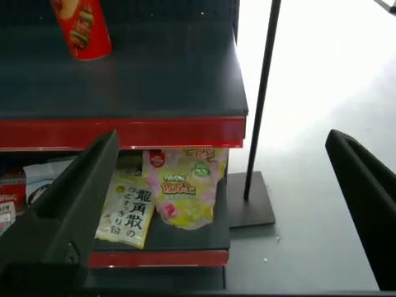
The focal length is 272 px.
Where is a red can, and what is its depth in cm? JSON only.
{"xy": [85, 24], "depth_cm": 39.8}
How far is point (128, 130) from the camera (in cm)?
33.6
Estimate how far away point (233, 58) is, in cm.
43.6
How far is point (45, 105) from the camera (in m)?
0.349
